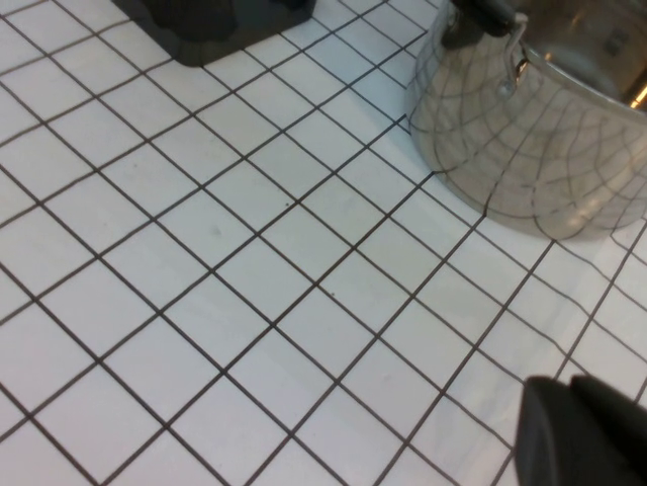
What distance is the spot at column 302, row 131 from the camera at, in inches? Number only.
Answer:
17.0
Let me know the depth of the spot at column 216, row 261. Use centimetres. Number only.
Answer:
36.0
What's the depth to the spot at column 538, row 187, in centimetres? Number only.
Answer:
39.6
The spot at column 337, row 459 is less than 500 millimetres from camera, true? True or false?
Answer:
True.
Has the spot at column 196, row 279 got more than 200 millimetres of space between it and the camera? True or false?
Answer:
True.
